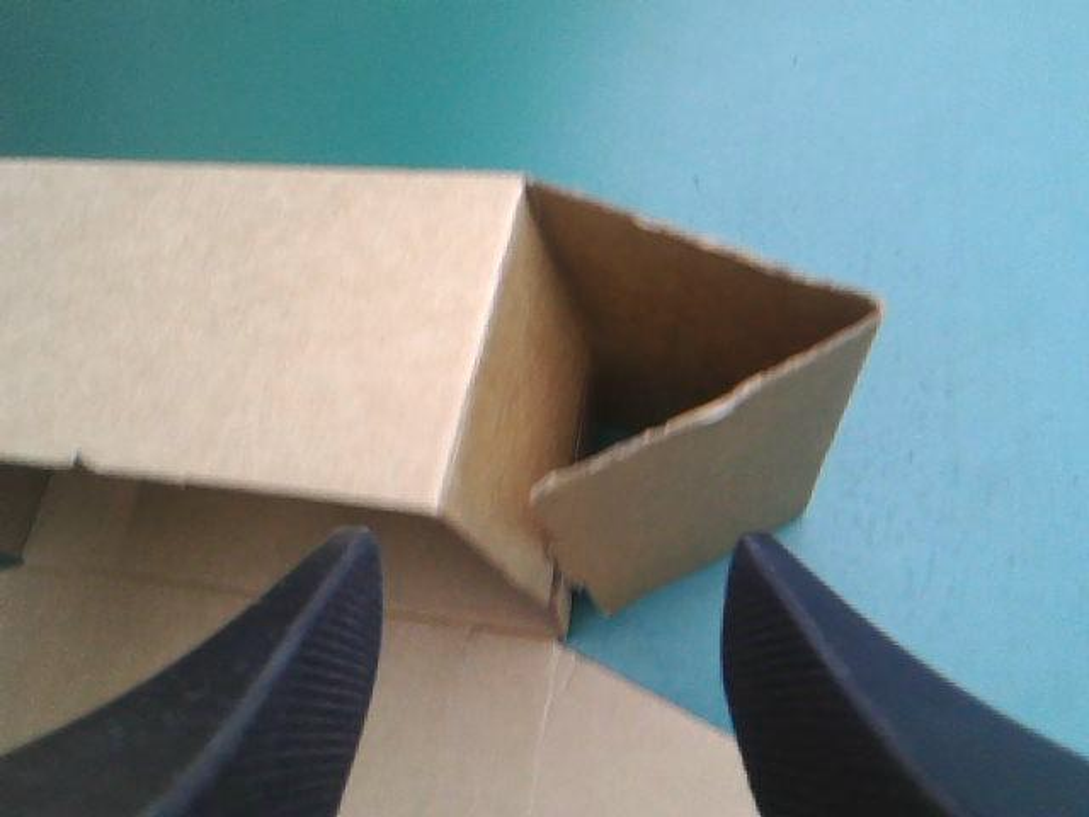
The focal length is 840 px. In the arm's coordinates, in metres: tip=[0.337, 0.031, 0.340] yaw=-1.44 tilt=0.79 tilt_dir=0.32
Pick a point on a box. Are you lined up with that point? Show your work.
Box: pixel (259, 358)
Spot straight below the gripper: (656, 691)
Gap right in the picture ≈ -0.095 m
Gap up in the picture ≈ 0.074 m
Picture right, in the arm's axes = (cos(yaw), sin(yaw)) = (cos(-1.44), sin(-1.44)) = (0.130, -0.991)
Picture up, in the arm's axes = (-sin(yaw), cos(yaw)) = (0.991, 0.130)
Move = gap right × picture right + gap up × picture up = -0.095 × (0.130, -0.991) + 0.074 × (0.991, 0.130) = (0.061, 0.104) m
New position = tip + move = (0.337, 0.031) + (0.061, 0.104) = (0.398, 0.135) m
Length of the move = √(0.061² + 0.104²) = 0.121 m
Lined up (within 0.02 m)? 0.121 ≥ 0.02, so no
